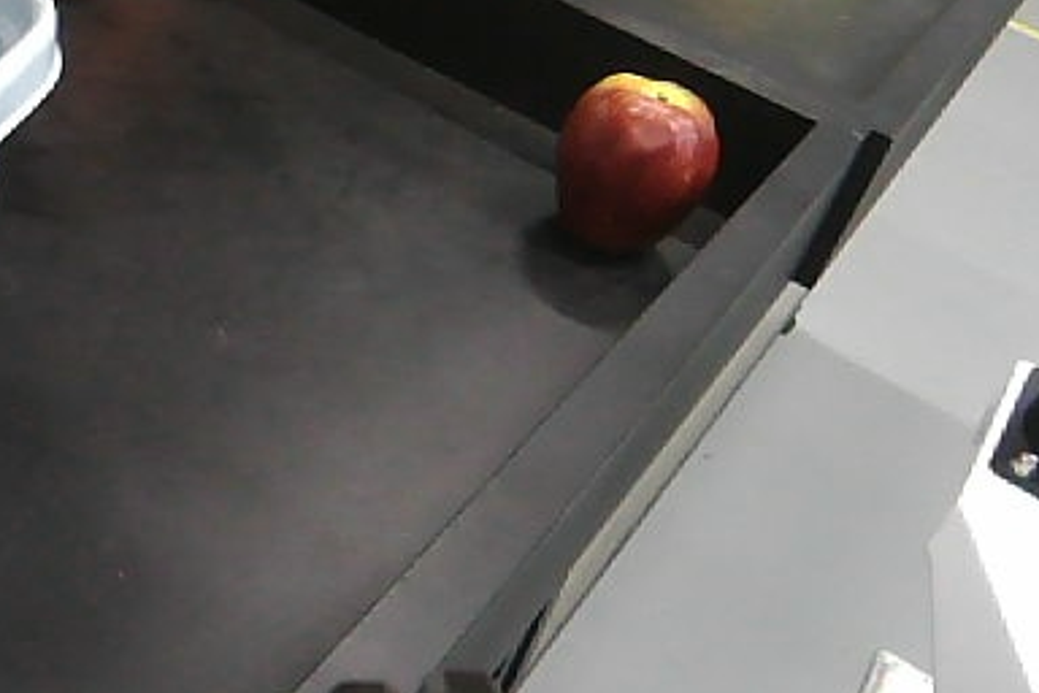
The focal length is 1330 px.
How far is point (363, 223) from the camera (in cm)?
65.5
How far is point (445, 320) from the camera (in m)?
0.612
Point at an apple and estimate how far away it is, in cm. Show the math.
Location: (639, 144)
Edges: (637, 77), (637, 250)
Apparent size = 250 - 77 = 173 px
True size ~ 8.4 cm
Depth = focal length * true size / apparent size = 1330 * 8.4 / 173 = 64.6 cm
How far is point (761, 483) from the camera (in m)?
1.804
